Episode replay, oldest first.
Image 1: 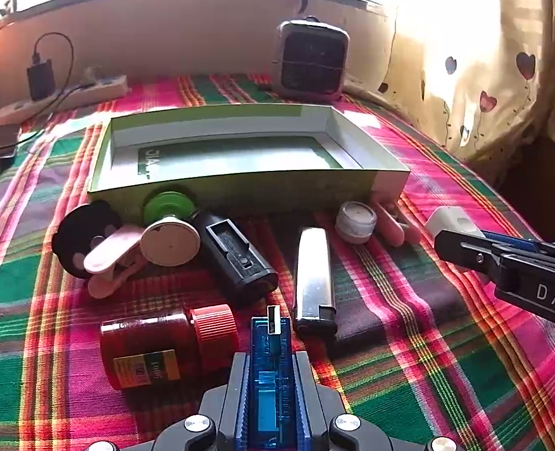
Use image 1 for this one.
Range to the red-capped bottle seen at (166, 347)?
I'd estimate 10.8 centimeters.

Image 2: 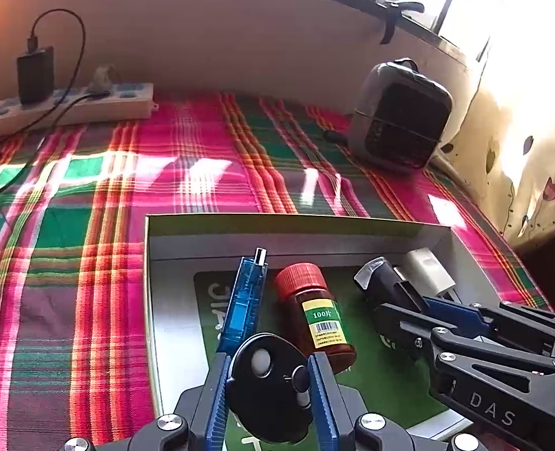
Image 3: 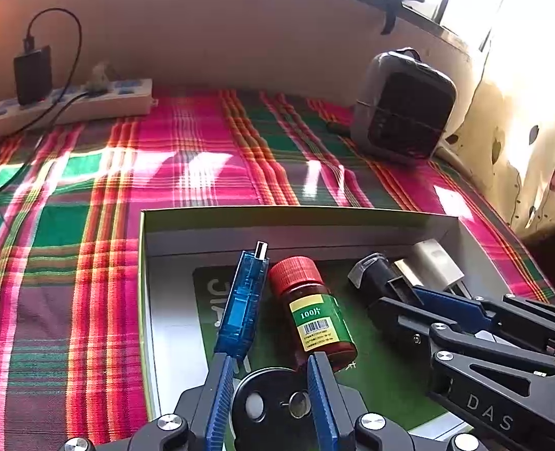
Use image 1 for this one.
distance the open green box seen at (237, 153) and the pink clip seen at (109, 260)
About 17.8 centimeters, straight-line.

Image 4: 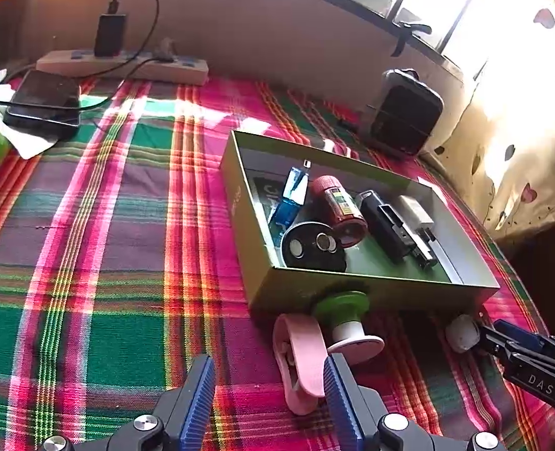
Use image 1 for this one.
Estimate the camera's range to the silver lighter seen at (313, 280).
Somewhere near 17.1 centimeters.

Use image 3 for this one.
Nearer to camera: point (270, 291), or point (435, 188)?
Point (270, 291) is closest.

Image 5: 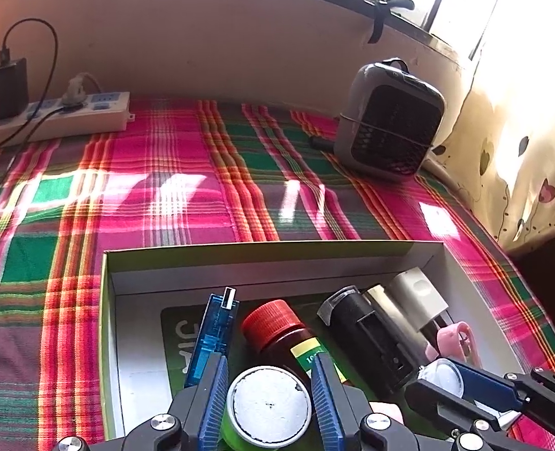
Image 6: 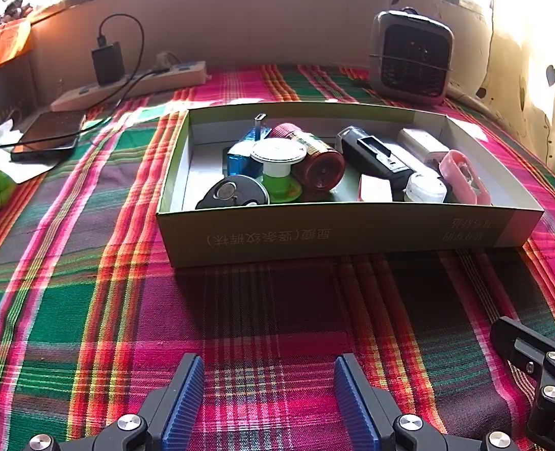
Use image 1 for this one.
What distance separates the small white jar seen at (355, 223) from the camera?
That's 20.8 centimeters.

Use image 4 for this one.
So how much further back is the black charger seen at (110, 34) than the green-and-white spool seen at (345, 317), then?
I'd say 18.3 centimeters.

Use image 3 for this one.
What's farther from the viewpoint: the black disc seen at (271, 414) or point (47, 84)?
Point (47, 84), I'd say.

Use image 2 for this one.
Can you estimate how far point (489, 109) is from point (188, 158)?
55.9 centimeters

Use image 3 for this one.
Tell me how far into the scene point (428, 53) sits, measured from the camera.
47.0 centimeters or so.

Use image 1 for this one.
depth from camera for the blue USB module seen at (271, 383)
I'd say 9.9 centimeters.

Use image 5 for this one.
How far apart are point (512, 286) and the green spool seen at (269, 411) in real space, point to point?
Straight line: 34.5 centimeters.

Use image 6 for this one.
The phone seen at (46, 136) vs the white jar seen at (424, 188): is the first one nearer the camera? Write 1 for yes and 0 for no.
0

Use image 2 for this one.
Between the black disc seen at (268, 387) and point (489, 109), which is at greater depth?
Point (489, 109), it's more distant.

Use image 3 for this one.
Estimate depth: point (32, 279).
Roughly 14.1 centimeters.

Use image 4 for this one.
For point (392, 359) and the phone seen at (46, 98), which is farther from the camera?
The phone seen at (46, 98) is the farther one.

